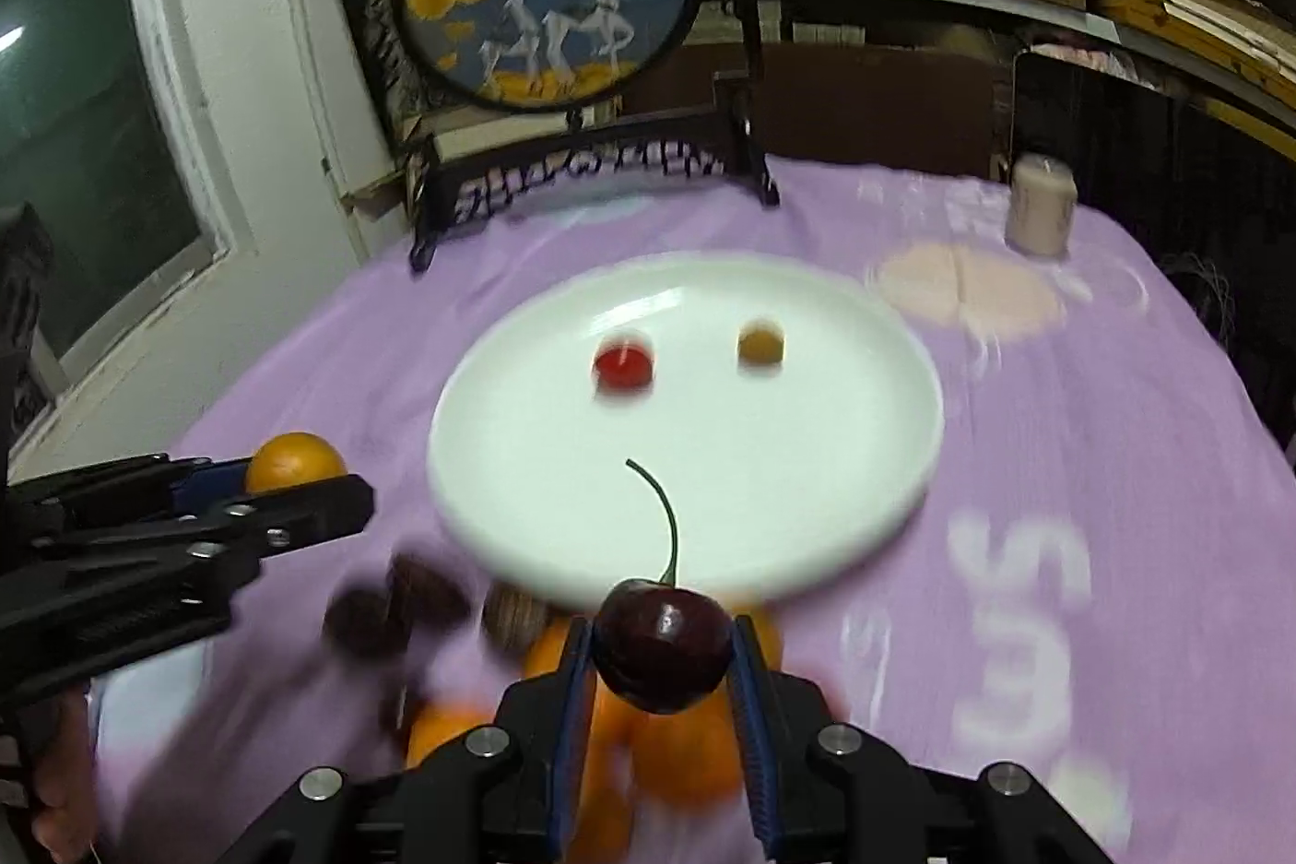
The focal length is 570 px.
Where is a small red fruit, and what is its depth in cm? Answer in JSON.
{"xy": [623, 366], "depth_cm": 29.3}
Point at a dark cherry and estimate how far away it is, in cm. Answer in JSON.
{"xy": [665, 647], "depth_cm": 10.8}
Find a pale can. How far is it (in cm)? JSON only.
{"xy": [1040, 207], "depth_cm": 37.7}
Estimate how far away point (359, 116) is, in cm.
111.5
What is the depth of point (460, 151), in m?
1.224
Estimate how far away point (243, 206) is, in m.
0.933
